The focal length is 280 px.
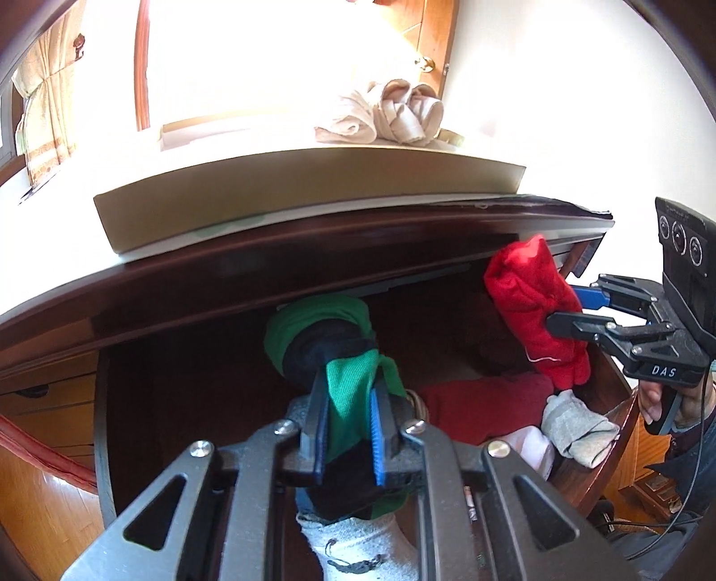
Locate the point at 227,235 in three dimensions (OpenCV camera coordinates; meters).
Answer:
(-0.047, -0.028, 0.097)

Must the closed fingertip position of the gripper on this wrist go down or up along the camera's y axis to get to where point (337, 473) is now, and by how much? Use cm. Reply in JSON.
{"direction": "down", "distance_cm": 2.0}

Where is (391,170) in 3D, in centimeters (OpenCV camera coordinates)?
(2.0, -6.2, 11.4)

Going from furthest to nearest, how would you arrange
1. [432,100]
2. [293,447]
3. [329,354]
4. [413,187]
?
[432,100], [413,187], [329,354], [293,447]

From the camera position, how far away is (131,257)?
8.1 cm

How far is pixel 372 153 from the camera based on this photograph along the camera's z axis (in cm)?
10.3

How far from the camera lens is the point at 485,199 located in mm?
151

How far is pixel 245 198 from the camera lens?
0.309 feet

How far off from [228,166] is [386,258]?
8.9 centimetres

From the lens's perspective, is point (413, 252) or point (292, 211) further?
point (413, 252)

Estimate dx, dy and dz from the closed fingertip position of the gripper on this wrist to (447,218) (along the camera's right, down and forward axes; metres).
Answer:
(0.053, -0.082, 0.004)

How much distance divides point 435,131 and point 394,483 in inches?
10.81

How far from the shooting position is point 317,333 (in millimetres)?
110

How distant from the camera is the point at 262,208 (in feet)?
0.332

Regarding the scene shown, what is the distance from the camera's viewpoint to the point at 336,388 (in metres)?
0.090

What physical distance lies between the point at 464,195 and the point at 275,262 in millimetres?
117

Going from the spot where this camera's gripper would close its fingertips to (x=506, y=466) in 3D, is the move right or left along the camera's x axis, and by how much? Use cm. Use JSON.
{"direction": "right", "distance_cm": 3.8}

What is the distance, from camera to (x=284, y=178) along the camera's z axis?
3.76 inches

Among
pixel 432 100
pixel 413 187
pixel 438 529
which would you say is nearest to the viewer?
pixel 438 529

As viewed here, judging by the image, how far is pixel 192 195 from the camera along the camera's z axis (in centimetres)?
8.2

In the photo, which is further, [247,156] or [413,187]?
[413,187]

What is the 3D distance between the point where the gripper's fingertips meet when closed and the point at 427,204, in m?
0.097

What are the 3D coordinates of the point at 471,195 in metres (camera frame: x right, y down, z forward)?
(0.075, -0.068, 0.147)

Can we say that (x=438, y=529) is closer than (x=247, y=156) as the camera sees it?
Yes

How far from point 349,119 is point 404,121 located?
57 mm

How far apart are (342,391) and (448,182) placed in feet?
0.400

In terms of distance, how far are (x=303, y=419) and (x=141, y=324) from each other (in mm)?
86
